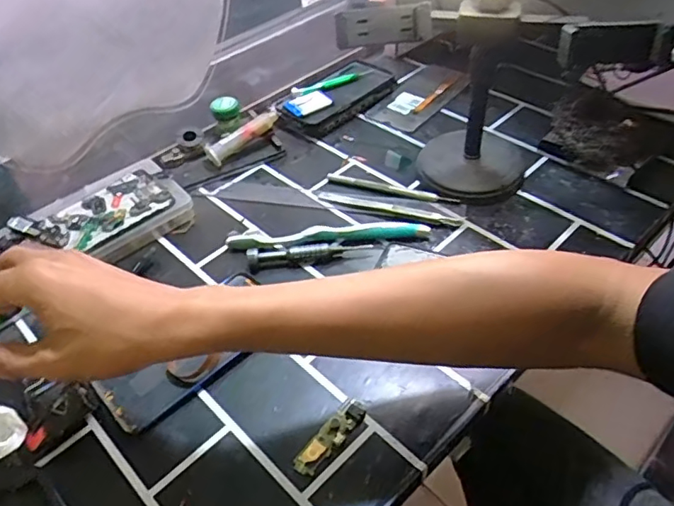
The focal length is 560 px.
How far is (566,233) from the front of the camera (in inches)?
20.07

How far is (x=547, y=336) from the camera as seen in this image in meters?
0.326

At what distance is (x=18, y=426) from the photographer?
0.374 meters

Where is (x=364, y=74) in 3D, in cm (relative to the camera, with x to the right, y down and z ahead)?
(3.5, -22.3, 69.3)

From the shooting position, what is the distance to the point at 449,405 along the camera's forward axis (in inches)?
15.83

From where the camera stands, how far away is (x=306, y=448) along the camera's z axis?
0.383 metres

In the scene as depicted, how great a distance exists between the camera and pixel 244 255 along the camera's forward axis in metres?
0.503

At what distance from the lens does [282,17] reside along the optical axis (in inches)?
73.15

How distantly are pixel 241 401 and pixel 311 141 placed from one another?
327mm

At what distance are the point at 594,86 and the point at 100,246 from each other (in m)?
0.532

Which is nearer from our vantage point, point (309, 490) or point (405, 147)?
point (309, 490)

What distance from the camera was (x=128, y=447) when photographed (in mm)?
393

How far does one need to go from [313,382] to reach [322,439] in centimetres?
4.7

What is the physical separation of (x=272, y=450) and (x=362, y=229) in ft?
0.708

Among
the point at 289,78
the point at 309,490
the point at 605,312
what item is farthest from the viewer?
the point at 289,78

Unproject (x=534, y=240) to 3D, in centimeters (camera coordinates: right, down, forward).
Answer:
(18.2, -1.1, 51.2)

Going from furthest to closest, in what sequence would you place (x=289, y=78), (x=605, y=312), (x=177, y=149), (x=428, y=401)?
(x=289, y=78) → (x=177, y=149) → (x=428, y=401) → (x=605, y=312)

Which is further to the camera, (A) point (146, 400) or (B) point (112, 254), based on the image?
(B) point (112, 254)

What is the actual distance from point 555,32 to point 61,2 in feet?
1.386

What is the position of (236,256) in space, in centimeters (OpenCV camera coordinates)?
(-9.2, 0.3, 51.0)

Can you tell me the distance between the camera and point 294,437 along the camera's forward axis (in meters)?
0.392

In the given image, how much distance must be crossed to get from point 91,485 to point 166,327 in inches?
6.20
